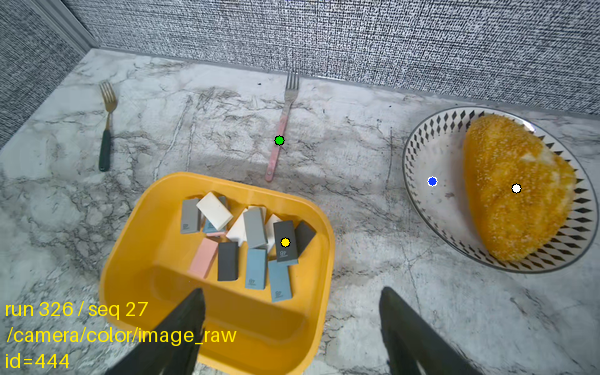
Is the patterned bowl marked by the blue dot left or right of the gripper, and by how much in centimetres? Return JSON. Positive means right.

{"right_cm": 19.5}

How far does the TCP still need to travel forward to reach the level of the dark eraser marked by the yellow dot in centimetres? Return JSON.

{"answer_cm": 13.9}

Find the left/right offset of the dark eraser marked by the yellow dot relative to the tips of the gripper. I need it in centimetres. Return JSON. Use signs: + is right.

{"right_cm": -1.1}

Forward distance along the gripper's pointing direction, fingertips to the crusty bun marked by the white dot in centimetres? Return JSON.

{"answer_cm": 13.1}

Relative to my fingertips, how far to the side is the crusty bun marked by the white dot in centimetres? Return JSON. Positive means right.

{"right_cm": 23.1}

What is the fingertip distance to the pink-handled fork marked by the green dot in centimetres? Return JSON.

{"answer_cm": 28.6}

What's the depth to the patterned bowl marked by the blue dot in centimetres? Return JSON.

{"answer_cm": 29.8}

